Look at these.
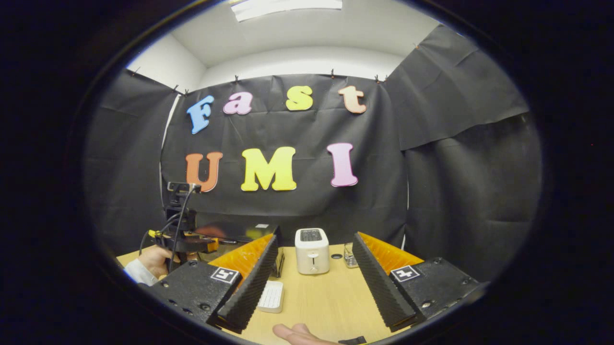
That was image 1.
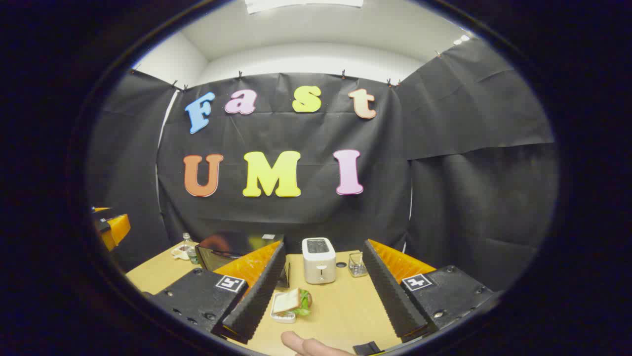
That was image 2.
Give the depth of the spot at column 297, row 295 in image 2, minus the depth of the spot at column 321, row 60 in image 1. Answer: -77.3cm
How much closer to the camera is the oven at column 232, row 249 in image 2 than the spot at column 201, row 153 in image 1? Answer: 41.7cm
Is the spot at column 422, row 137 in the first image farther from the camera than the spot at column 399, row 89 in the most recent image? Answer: No
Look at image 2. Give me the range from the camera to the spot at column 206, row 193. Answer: 81.2cm
